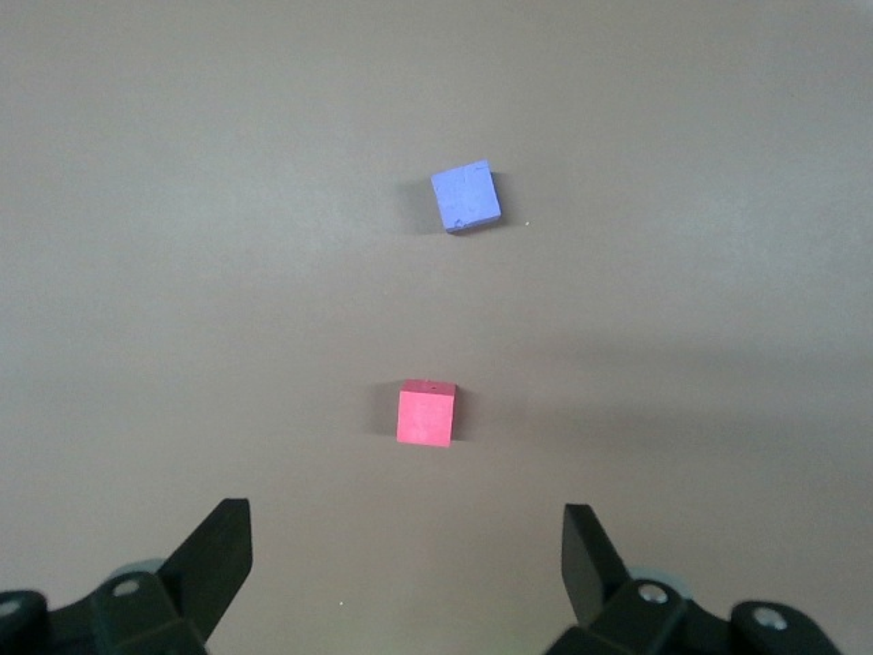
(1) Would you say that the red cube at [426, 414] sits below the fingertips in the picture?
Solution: No.
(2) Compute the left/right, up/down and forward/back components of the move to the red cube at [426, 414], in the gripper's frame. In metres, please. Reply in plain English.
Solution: It's 0.006m left, 0.063m down and 0.415m forward.
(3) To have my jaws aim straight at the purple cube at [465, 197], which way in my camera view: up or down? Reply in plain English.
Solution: The answer is up.
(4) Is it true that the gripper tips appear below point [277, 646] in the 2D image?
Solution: No.
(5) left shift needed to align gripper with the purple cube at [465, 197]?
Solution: No.
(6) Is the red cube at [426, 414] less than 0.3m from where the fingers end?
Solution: No.
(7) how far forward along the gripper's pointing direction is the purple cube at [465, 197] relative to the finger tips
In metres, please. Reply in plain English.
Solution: Around 0.403m forward.
